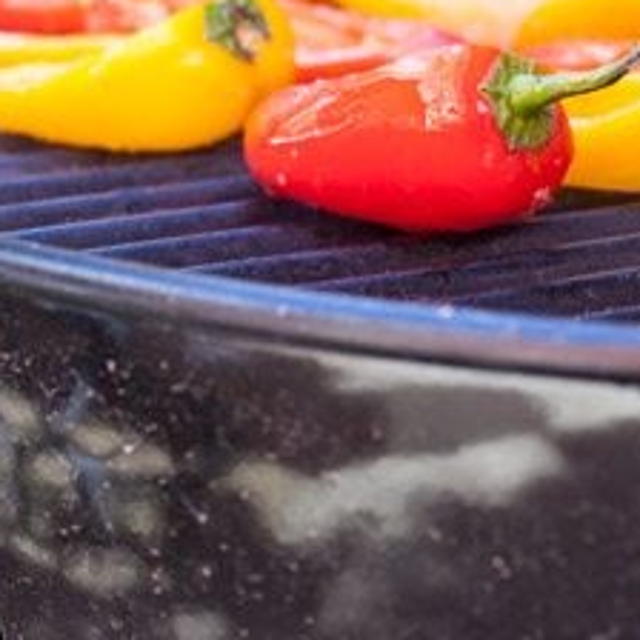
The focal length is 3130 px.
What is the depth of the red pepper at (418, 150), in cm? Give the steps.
Opposite edges: (246, 164), (639, 48)
Actual size: about 8.1 cm
Size in the image = sqrt((639 - 246)^2 + (164 - 48)^2) = 410 px
Depth = focal length * actual size / size in the image = 3130 * 8.1 / 410 = 61.8 cm
